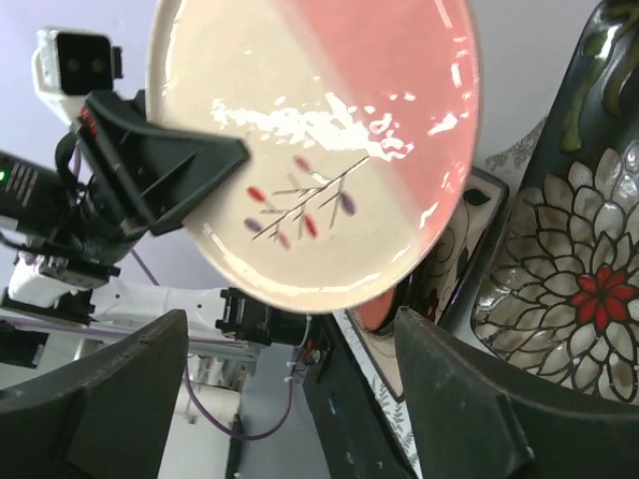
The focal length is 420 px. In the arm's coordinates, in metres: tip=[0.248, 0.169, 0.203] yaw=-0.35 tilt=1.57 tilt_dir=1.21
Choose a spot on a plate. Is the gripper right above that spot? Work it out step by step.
Plate: pixel (353, 107)
Where the gripper would land: (589, 378)
Error right in the picture ≈ 0.030 m (measured in the arm's xy plane; from this camera angle, the point appears left of the landing spot)
Error up in the picture ≈ 0.106 m
Picture right, in the arm's axes = (cos(yaw), sin(yaw)) = (cos(-0.35), sin(-0.35)) = (0.939, -0.343)
Picture up, in the arm's axes = (-sin(yaw), cos(yaw)) = (0.343, 0.939)
Move = error right × picture right + error up × picture up = 0.030 × (0.939, -0.343) + 0.106 × (0.343, 0.939) = (0.065, 0.089) m
Goal = tip + move = (0.248, 0.169) + (0.065, 0.089) = (0.313, 0.258) m
Length of the move = √(0.065² + 0.089²) = 0.110 m
Lined up (within 0.02 m)? 0.110 ≥ 0.02, so no
